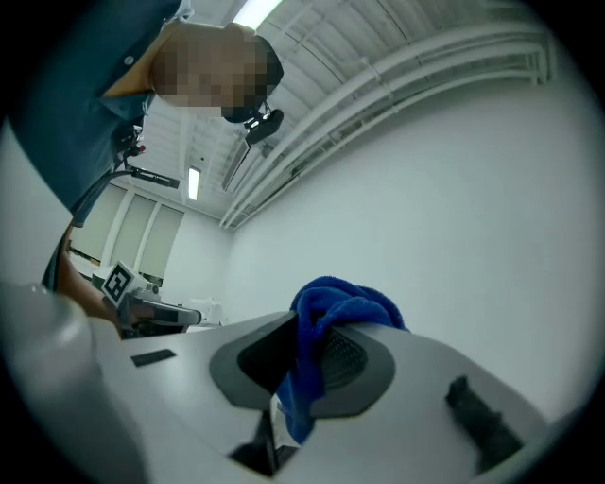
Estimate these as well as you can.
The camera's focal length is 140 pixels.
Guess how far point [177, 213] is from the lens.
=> ~3.16 meters
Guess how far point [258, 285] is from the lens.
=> ~1.87 meters
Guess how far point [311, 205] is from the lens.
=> ~1.50 meters
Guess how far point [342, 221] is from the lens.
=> ~1.11 meters
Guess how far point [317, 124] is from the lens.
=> ~1.37 meters
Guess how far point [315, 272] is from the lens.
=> ~1.16 meters
